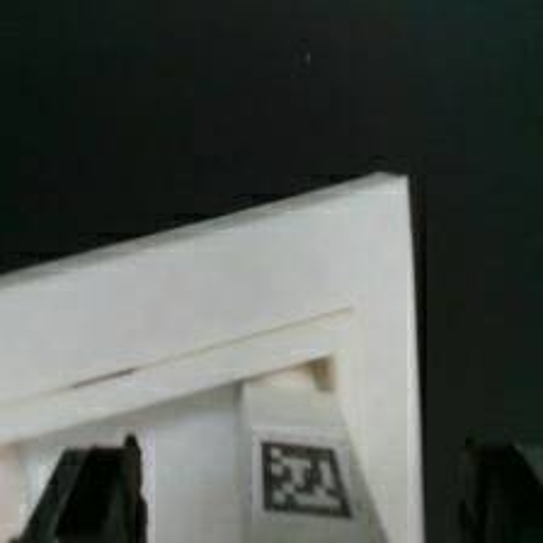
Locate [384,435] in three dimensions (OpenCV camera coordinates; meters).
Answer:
(0.036, 0.031, 0.127)

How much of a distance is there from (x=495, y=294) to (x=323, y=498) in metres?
0.104

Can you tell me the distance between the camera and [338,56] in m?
0.142

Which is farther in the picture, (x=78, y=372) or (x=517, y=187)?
(x=517, y=187)

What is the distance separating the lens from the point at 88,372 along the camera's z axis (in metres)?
0.118

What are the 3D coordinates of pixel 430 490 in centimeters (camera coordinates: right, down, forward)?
(6.5, 5.3, 16.2)

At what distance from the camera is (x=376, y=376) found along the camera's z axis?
0.125m

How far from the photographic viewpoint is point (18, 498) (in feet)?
0.478

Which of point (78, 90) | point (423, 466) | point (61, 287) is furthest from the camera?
point (423, 466)

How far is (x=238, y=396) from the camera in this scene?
150mm

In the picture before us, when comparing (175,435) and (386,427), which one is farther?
(175,435)

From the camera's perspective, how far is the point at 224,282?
11.9 centimetres

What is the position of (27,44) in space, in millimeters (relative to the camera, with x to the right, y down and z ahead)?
(-87, -44, 135)

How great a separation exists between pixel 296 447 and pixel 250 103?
2.92 inches

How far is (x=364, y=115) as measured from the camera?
145 millimetres

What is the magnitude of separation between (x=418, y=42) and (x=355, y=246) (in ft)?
0.187

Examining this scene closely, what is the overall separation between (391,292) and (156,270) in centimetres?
7.4

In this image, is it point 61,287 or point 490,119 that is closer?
point 61,287

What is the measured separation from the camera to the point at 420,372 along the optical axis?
0.156m

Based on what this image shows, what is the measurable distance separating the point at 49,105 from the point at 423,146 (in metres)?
0.138

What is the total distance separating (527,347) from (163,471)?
0.494 feet

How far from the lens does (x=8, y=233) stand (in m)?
0.139

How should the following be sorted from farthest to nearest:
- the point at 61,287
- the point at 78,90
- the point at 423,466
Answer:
the point at 423,466 > the point at 78,90 > the point at 61,287
